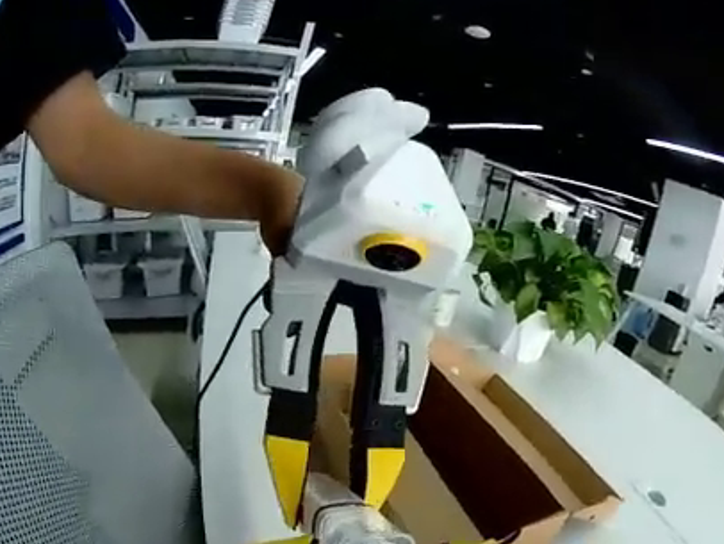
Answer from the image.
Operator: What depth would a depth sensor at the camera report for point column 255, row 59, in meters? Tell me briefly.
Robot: Roughly 2.23 meters from the viewpoint.
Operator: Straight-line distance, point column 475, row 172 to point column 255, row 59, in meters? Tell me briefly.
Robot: Straight line: 4.84 meters.
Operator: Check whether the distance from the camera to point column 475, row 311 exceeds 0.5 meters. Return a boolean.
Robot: true
